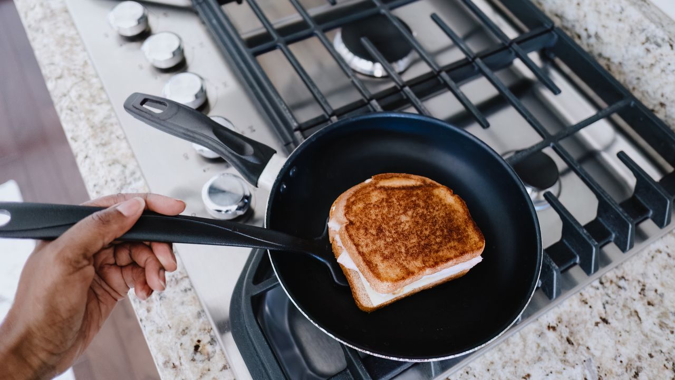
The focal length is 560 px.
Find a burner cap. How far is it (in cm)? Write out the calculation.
Position in the image: (378, 40)
Edge pixels: (334, 39), (413, 51)
Size in pixels = sqrt((413 - 334)^2 + (51 - 39)^2) = 80 px
True size: about 8.5 cm
Depth = focal length * true size / size in pixels = 560 * 8.5 / 80 = 59.5 cm
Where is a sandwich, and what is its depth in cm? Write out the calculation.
Position in the image: (401, 238)
Edge pixels: (330, 243), (479, 230)
Size in pixels = sqrt((479 - 330)^2 + (243 - 230)^2) = 150 px
True size: about 12.6 cm
Depth = focal length * true size / size in pixels = 560 * 12.6 / 150 = 47.0 cm
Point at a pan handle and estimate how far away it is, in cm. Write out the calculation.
Position in the image: (201, 133)
Edge pixels: (127, 98), (266, 164)
Size in pixels = sqrt((266 - 127)^2 + (164 - 98)^2) = 154 px
True size: about 12.6 cm
Depth = focal length * true size / size in pixels = 560 * 12.6 / 154 = 45.8 cm
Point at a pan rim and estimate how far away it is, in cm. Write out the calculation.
Position in the image: (445, 125)
Edge pixels: (291, 154), (532, 296)
Size in pixels = sqrt((532 - 291)^2 + (296 - 154)^2) = 280 px
True size: about 24.8 cm
Depth = focal length * true size / size in pixels = 560 * 24.8 / 280 = 49.6 cm
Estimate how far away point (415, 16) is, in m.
0.648
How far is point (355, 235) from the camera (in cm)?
46.8
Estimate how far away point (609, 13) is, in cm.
58.0
